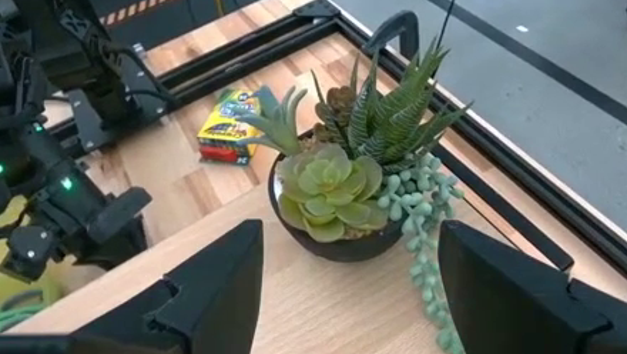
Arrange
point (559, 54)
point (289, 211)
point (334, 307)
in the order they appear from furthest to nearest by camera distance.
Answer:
point (559, 54)
point (334, 307)
point (289, 211)

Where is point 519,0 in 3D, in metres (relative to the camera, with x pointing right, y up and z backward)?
(1.001, 0.857, -2.208)

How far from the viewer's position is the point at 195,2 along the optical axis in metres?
2.620

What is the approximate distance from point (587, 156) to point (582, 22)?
80.7 centimetres

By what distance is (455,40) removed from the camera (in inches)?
82.31

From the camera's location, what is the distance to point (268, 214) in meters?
0.384

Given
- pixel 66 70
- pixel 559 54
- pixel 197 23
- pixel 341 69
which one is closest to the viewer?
pixel 66 70

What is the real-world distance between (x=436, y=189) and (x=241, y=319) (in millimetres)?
237

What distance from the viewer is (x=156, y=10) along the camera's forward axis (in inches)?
103.32

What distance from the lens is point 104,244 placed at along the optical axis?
0.450 m

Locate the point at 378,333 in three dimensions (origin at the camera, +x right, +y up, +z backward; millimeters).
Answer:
(43, -102, -308)

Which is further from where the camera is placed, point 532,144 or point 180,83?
point 532,144

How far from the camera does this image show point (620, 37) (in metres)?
1.934

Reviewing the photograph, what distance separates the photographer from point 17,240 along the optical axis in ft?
1.344

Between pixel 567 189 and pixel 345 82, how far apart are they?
1.082ft

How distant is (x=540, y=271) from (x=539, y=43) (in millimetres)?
2220

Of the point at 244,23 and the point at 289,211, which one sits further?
the point at 244,23

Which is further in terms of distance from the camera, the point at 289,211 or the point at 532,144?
the point at 532,144

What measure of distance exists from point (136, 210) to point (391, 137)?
266 mm

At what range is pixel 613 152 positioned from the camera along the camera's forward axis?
1.585 metres

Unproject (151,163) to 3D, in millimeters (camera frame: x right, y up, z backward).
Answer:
(-227, 19, -647)

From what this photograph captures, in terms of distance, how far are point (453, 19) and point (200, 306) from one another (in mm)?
2367

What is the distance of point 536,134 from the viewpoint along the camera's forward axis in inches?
66.34
